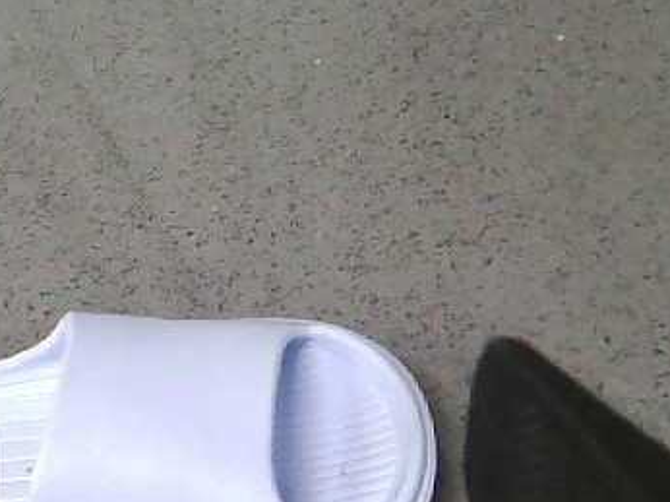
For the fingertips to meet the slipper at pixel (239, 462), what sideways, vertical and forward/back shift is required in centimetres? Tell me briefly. I'd say 0.4 cm right, 12.4 cm down and 14.9 cm forward.
